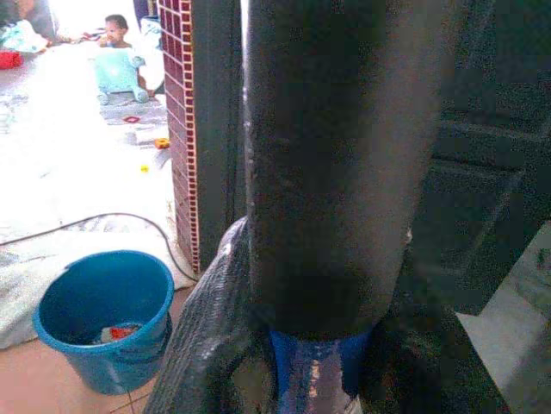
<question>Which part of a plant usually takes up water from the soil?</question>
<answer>The roots.</answer>
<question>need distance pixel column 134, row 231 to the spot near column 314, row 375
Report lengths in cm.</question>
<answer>130.5 centimetres</answer>
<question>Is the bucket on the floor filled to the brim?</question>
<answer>No, the bucket is mostly empty.</answer>
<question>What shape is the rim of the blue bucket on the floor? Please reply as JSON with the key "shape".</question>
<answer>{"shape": "round"}</answer>
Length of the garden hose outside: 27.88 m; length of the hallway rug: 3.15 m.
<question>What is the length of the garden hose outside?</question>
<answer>The garden hose outside is 27.88 m long.</answer>
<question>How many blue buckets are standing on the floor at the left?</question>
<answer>Just one.</answer>
